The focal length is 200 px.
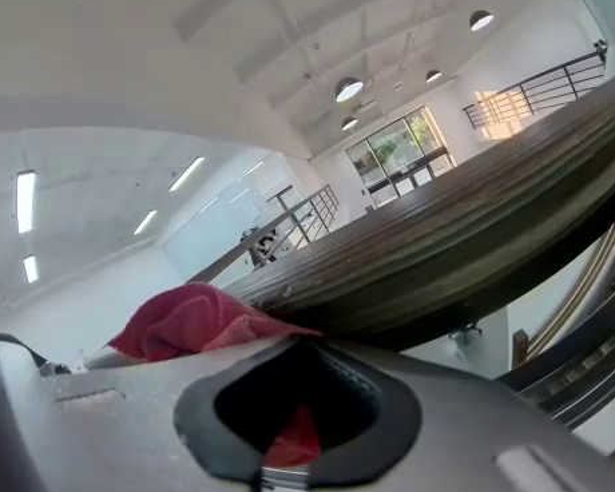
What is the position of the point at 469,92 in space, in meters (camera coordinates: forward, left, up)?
(4.503, -5.364, 4.926)

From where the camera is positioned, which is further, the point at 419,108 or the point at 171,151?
the point at 419,108

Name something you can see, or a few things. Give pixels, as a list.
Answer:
- handrail (498, 222)
- cloth (197, 321)

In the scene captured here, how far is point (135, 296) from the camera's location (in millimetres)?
4681

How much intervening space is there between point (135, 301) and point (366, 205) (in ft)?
26.832

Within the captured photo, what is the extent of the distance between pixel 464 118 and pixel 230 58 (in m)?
7.699

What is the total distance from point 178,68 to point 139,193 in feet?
13.688

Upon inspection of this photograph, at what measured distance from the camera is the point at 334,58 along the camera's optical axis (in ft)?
11.524

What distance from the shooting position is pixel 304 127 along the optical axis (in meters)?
6.383

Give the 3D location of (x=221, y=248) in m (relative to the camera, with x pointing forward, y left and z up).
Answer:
(5.403, 2.423, -0.069)

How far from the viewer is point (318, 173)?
7116 mm

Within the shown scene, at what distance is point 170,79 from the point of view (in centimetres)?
126.8

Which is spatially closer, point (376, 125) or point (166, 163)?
point (166, 163)

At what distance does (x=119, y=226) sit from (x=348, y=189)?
7.625 meters

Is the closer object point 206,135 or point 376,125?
point 206,135

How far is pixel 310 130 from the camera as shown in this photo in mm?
6452

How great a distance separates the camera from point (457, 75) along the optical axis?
4.488 meters

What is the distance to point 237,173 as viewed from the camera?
4684mm
